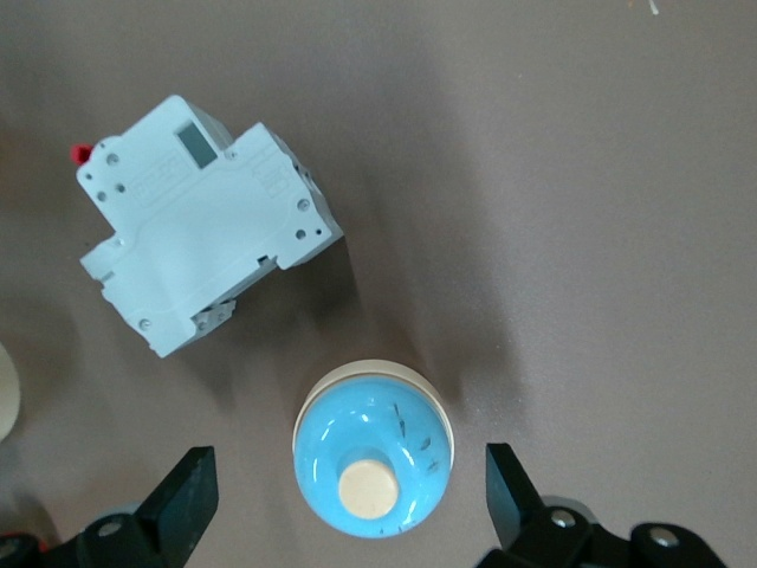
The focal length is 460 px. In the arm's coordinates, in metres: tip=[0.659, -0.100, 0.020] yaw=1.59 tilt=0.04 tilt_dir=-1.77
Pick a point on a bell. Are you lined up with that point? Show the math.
Bell: at (373, 462)
Going straight down, the gripper lands at: (351, 452)
Offset right in the image ≈ 0.009 m
Offset up in the image ≈ 0.003 m
Image right, in the arm's axes = (cos(yaw), sin(yaw)) = (cos(1.59), sin(1.59)) = (-0.019, 1.000)
Image up, in the arm's axes = (-sin(yaw), cos(yaw)) = (-1.000, -0.019)
Move = offset right × image right + offset up × image up = 0.009 × (-0.019, 1.000) + 0.003 × (-1.000, -0.019) = (-0.003, 0.009) m
Target = tip + move = (0.659, -0.100) + (-0.003, 0.009) = (0.656, -0.091) m
Length of the move = √((-0.003)² + 0.009²) = 0.009 m
Lined up (within 0.02 m)? 0.009 < 0.02, so yes
